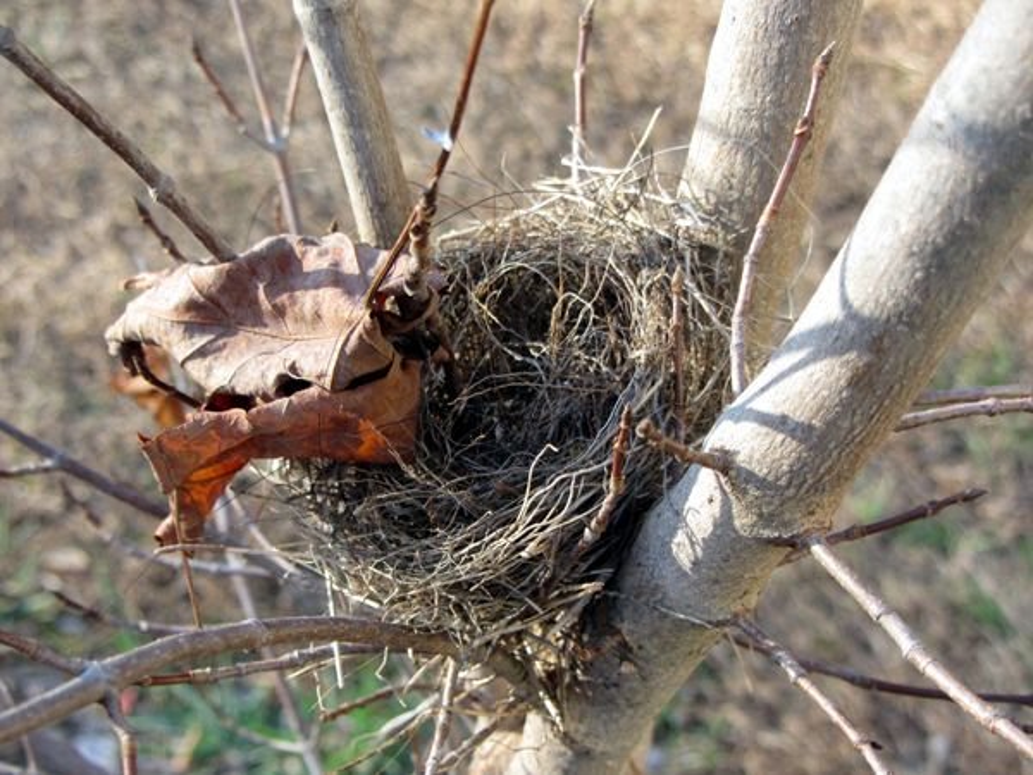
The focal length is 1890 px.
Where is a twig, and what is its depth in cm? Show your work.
Position in the image: (767, 223)
Edges: (732, 391), (832, 43)
Apparent span = sqrt((832 - 732)**2 + (391 - 43)**2) = 362 px
Real span ~ 6.7 cm
Depth = focal length * real span / apparent span = 1890 * 6.7 / 362 = 35.0 cm
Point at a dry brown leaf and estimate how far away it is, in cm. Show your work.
Position in the image: (274, 365)
Edges: (143, 441), (439, 283)
Apparent span = sqrt((439 - 143)**2 + (441 - 283)**2) = 336 px
Real span ~ 6.8 cm
Depth = focal length * real span / apparent span = 1890 * 6.8 / 336 = 38.2 cm
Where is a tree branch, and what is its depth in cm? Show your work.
Position in the image: (920, 651)
Edges: (811, 546), (1032, 758)
Apparent span = sqrt((1032 - 811)**2 + (758 - 546)**2) = 306 px
Real span ~ 5.2 cm
Depth = focal length * real span / apparent span = 1890 * 5.2 / 306 = 32.1 cm
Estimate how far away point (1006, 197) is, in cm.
29.1
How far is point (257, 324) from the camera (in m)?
0.39
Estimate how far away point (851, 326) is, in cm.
31.4
